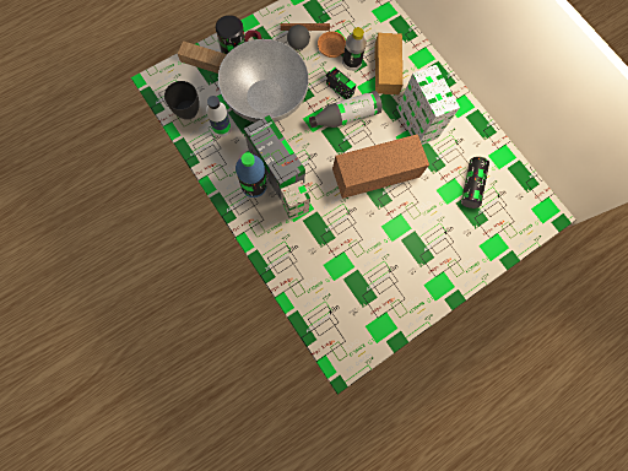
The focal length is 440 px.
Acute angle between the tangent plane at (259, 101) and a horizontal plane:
0°
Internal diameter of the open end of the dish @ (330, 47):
7.9 centimetres
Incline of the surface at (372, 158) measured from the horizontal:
0°
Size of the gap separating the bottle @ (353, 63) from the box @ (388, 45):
4.0 centimetres
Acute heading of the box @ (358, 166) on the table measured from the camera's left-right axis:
17°
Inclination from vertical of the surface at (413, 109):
0°
